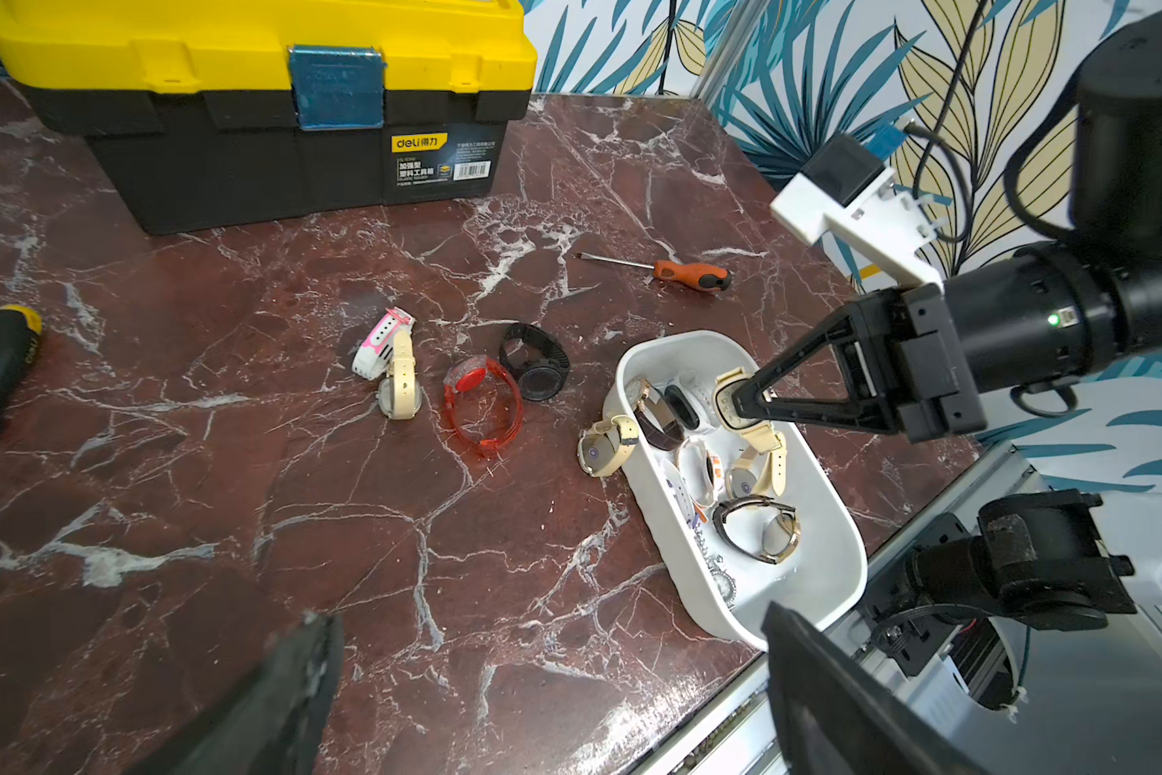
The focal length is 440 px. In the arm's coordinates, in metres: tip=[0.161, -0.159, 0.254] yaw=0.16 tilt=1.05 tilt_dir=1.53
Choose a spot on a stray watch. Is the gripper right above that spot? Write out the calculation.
Stray watch: at (605, 443)
Spot straight below the gripper: (432, 653)
Error right in the picture ≈ 0.123 m
Error up in the picture ≈ 0.145 m
Picture right, in the arm's axes = (cos(yaw), sin(yaw)) = (cos(0.16), sin(0.16)) = (0.987, 0.159)
Picture up, in the arm's axes = (-sin(yaw), cos(yaw)) = (-0.159, 0.987)
Move = error right × picture right + error up × picture up = 0.123 × (0.987, 0.159) + 0.145 × (-0.159, 0.987) = (0.098, 0.163) m
Target = tip + move = (0.161, -0.159) + (0.098, 0.163) = (0.259, 0.004) m
Length of the move = √(0.098² + 0.163²) = 0.190 m
Lined up (within 0.02 m)? 0.190 ≥ 0.02, so no
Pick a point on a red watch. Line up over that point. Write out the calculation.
Red watch: at (483, 403)
Spot straight below the gripper: (432, 653)
Error right in the picture ≈ 0.021 m
Error up in the picture ≈ 0.183 m
Picture right, in the arm's axes = (cos(yaw), sin(yaw)) = (cos(0.16), sin(0.16)) = (0.987, 0.159)
Picture up, in the arm's axes = (-sin(yaw), cos(yaw)) = (-0.159, 0.987)
Move = error right × picture right + error up × picture up = 0.021 × (0.987, 0.159) + 0.183 × (-0.159, 0.987) = (-0.008, 0.184) m
Target = tip + move = (0.161, -0.159) + (-0.008, 0.184) = (0.153, 0.025) m
Length of the move = √((-0.008)² + 0.184²) = 0.184 m
Lined up before the move (within 0.02 m)? 0.184 ≥ 0.02, so no
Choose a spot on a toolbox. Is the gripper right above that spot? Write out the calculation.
Toolbox: at (265, 93)
Spot straight below the gripper: (432, 653)
Error right in the picture ≈ -0.172 m
Error up in the picture ≈ 0.322 m
Picture right, in the arm's axes = (cos(yaw), sin(yaw)) = (cos(0.16), sin(0.16)) = (0.987, 0.159)
Picture up, in the arm's axes = (-sin(yaw), cos(yaw)) = (-0.159, 0.987)
Move = error right × picture right + error up × picture up = -0.172 × (0.987, 0.159) + 0.322 × (-0.159, 0.987) = (-0.221, 0.290) m
Target = tip + move = (0.161, -0.159) + (-0.221, 0.290) = (-0.060, 0.131) m
Length of the move = √((-0.221)² + 0.290²) = 0.365 m
Lined up (within 0.02 m)? 0.365 ≥ 0.02, so no
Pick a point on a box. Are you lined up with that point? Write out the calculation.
Box: at (678, 340)
Spot straight below the gripper: (432, 653)
Error right in the picture ≈ 0.191 m
Error up in the picture ≈ 0.241 m
Picture right, in the arm's axes = (cos(yaw), sin(yaw)) = (cos(0.16), sin(0.16)) = (0.987, 0.159)
Picture up, in the arm's axes = (-sin(yaw), cos(yaw)) = (-0.159, 0.987)
Move = error right × picture right + error up × picture up = 0.191 × (0.987, 0.159) + 0.241 × (-0.159, 0.987) = (0.150, 0.268) m
Target = tip + move = (0.161, -0.159) + (0.150, 0.268) = (0.311, 0.109) m
Length of the move = √(0.150² + 0.268²) = 0.307 m
Lined up (within 0.02 m)? 0.307 ≥ 0.02, so no
